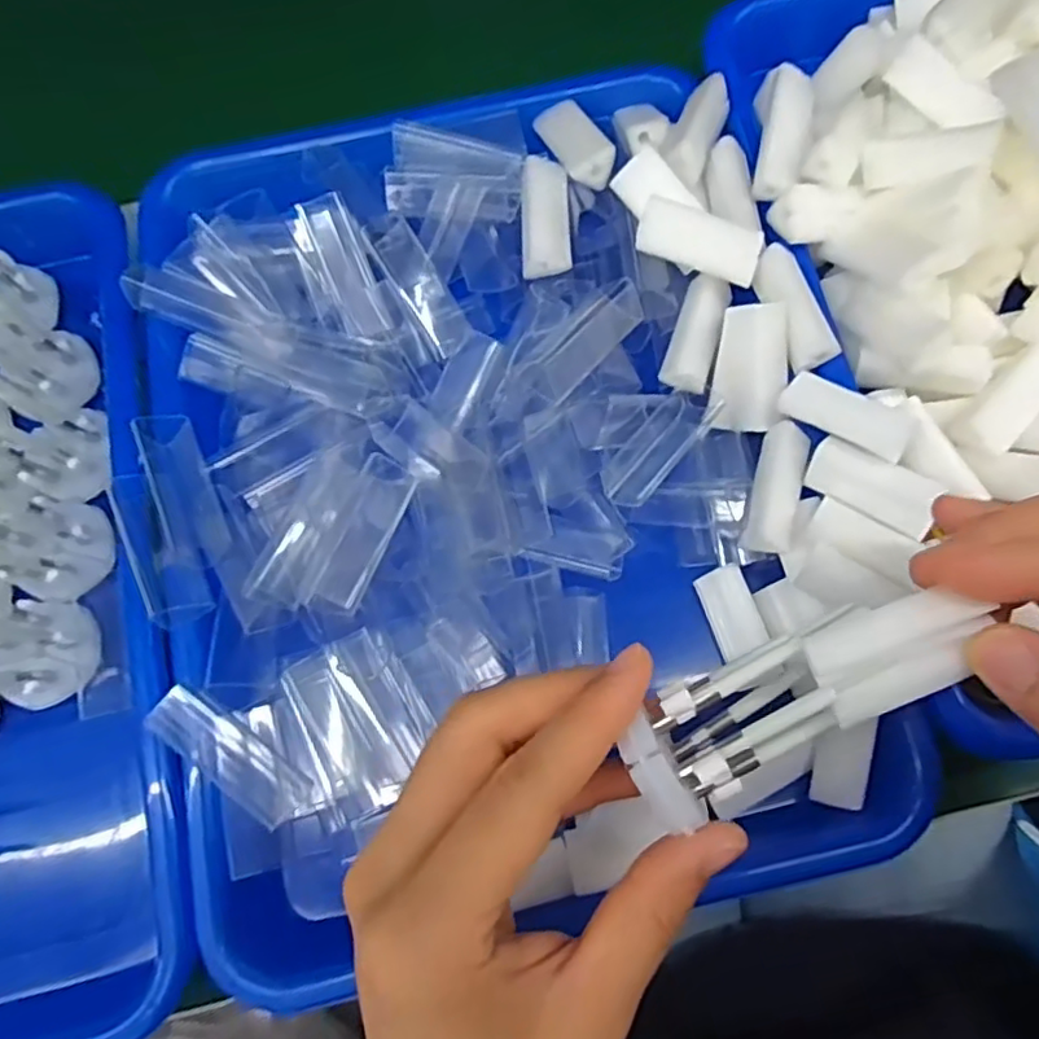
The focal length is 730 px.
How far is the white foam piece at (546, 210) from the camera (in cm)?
29.2
